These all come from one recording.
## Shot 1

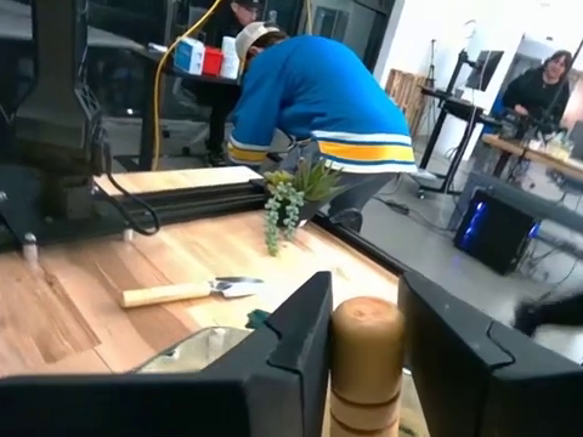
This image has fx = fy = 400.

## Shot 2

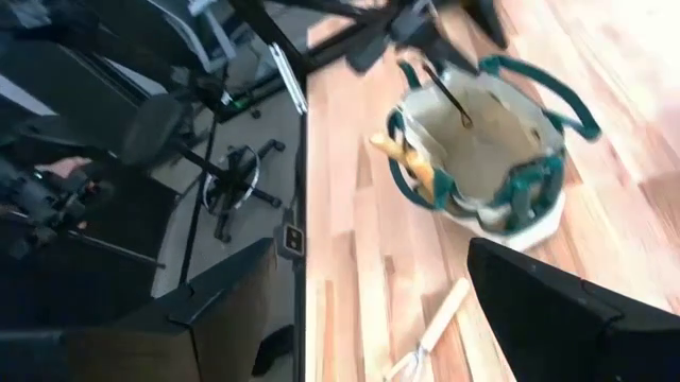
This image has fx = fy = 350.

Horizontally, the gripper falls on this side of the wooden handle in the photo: left
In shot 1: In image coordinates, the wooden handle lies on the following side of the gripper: left.
